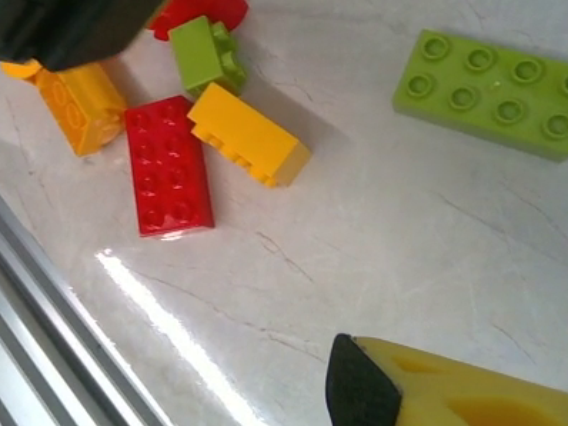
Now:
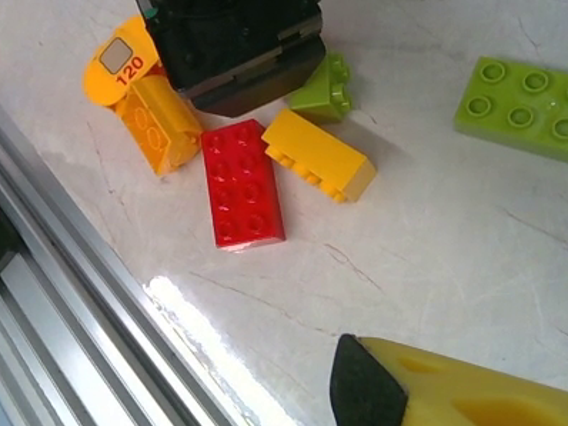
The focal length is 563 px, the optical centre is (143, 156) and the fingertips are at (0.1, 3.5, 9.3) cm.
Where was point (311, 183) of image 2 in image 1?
[241, 166]
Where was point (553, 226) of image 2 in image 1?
[490, 215]
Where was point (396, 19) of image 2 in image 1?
out of view
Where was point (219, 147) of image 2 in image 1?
[143, 126]
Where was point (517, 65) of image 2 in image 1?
[460, 40]
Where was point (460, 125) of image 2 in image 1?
[399, 105]
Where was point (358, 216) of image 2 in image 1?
[291, 202]
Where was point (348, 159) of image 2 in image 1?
[280, 141]
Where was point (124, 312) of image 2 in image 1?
[48, 303]
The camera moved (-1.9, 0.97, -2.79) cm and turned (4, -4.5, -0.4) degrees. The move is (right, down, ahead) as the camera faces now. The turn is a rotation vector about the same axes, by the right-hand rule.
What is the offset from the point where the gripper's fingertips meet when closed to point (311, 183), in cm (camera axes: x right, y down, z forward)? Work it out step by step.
In image 1: (241, 166)
Lens distortion: small
With the camera's turn undone = (241, 166) rotated by (-4, 4.5, 0.4) degrees = (288, 207)
Disparity in y = 207 − 183 = 24 px
Pixels from centre = 207 − 156 = 51 px
Depth = (focal length × move down − pixels from centre × move ahead) / disparity = (563 × 0.97 − 51 × (-2.79)) / 24 = (546.11 − (-142.29)) / 24 = 688.4 / 24 = 28.7 cm
Right of the camera = (x − centre x) × depth / focal length = (311 − 143) × 28.7 / 563 = 8.6 cm
Down from the camera = (y − centre y) × depth / focal length = (183 − 156) × 28.7 / 563 = 1.4 cm
Offset = (right, down, depth) − fingertips = (8.6, 1.4, 28.7) − (0.1, 3.5, 9.3) = (8.5, -2.1, 19.4) cm
Would closing now pinch that exact spot? no
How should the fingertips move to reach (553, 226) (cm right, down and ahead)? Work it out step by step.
In image 1: (490, 215)
Lens distortion: small
With the camera's turn undone = (490, 215) rotated by (-4, 4.5, 0.4) degrees = (558, 262)
Disparity in y = 262 − 226 = 36 px
Pixels from centre = 262 − 156 = 106 px
Depth = (focal length × move down − pixels from centre × move ahead) / disparity = (563 × 0.97 − 106 × (-2.79)) / 36 = (546.11 − (-295.74)) / 36 = 841.85 / 36 = 23.4 cm
Right of the camera ≈ 17.3 cm
Down from the camera ≈ 3.0 cm
Offset = (right, down, depth) − fingertips = (17.3, 3.0, 23.4) − (0.1, 3.5, 9.3) = (17.2, -0.5, 14.1) cm
Would closing now pinch that exact spot? no
